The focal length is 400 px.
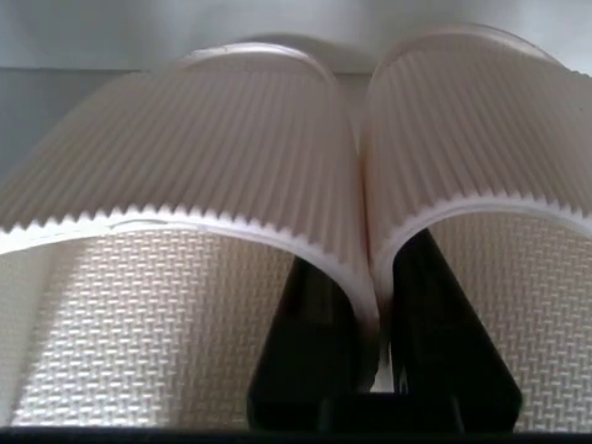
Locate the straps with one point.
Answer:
(188, 185)

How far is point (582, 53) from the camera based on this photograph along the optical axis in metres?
0.210

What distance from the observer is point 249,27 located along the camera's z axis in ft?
0.733

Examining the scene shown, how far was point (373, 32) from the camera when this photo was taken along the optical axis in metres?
0.216

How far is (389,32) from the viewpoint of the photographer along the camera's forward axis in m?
0.216

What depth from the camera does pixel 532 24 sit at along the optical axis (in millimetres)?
205

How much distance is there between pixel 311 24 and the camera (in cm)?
21.6

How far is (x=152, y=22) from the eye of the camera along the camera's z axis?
22.4cm

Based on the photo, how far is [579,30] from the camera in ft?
0.662
